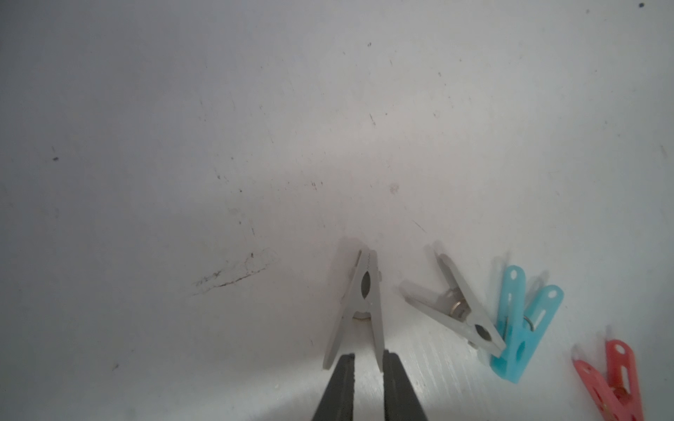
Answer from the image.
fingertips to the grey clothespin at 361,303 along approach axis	0.031m
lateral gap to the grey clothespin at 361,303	0.003m to the right
